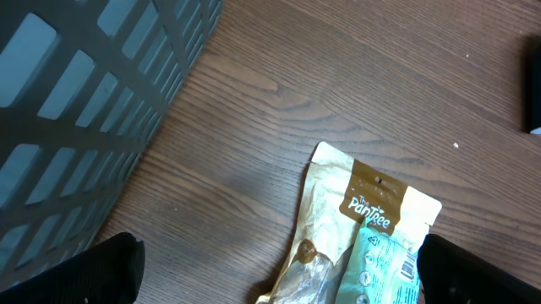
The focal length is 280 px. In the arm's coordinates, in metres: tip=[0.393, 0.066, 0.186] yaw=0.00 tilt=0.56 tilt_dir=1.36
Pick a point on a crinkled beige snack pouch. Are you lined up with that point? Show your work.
Crinkled beige snack pouch: pixel (352, 193)
Where the gripper would land: (246, 201)
Offset right in the picture ≈ 0.107 m
Offset up in the picture ≈ 0.009 m
Picture right, in the arm's axes = (cos(yaw), sin(yaw)) = (cos(0.00), sin(0.00)) = (1.000, 0.000)
Picture up, in the arm's axes = (-sin(yaw), cos(yaw)) = (0.000, 1.000)
Move = offset right × picture right + offset up × picture up = 0.107 × (1.000, 0.000) + 0.009 × (0.000, 1.000) = (0.107, 0.009) m
New position = tip + move = (0.393, 0.066) + (0.107, 0.009) = (0.500, 0.075) m
Length of the move = √(0.107² + 0.009²) = 0.107 m
Lined up (within 0.02 m)? 0.107 ≥ 0.02, so no
